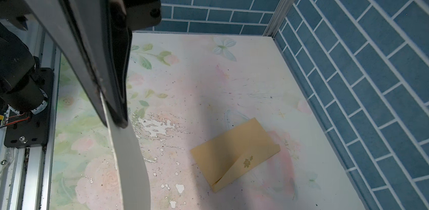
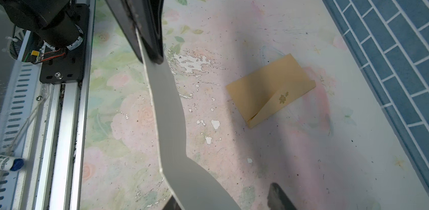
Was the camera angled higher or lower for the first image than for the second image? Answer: higher
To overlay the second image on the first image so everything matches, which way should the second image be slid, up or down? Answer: down
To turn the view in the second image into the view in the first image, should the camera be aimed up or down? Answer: up
